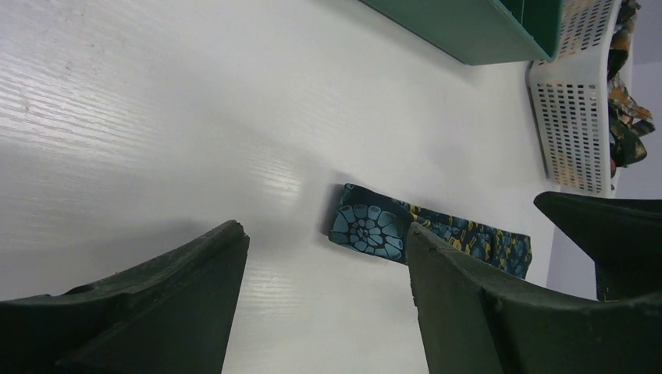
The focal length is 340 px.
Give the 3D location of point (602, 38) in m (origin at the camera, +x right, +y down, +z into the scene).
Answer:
(0.353, -0.202, 0.444)

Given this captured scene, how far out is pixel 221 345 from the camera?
11.8cm

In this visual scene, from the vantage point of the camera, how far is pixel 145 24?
0.15m

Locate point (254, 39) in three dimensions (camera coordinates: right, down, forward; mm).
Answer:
(-46, -86, 191)

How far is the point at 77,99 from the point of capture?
5.38 inches

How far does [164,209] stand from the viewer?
0.539ft

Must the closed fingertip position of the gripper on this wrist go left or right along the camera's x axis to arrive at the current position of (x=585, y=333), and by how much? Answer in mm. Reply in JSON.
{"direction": "right", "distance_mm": 38}

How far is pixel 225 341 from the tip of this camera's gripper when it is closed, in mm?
59

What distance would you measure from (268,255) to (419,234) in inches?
4.50

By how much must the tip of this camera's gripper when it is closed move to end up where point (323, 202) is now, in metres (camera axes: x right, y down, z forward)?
(-0.004, -0.009, 0.091)

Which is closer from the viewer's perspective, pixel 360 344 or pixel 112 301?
pixel 112 301

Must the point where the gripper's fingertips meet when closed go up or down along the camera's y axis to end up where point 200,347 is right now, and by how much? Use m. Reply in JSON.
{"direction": "down", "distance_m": 0.031}

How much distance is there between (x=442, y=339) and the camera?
0.317ft

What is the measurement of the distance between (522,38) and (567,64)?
10.66 inches

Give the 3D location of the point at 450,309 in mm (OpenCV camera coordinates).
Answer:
(30, 31, 89)

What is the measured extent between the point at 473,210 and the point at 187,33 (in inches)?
14.85

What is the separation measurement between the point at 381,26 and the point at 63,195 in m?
0.24

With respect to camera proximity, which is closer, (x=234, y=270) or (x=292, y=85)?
(x=234, y=270)

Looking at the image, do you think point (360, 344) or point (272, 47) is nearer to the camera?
point (272, 47)

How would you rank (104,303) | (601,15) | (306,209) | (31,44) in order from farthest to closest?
(601,15) → (306,209) → (31,44) → (104,303)

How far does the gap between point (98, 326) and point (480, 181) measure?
44.5 centimetres

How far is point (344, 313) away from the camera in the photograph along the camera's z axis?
26.8cm

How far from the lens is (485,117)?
17.04 inches

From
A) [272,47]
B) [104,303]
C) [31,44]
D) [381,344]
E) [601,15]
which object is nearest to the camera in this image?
[104,303]

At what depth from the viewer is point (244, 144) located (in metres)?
0.19

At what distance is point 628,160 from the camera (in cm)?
60.7

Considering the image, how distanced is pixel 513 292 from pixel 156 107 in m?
0.16
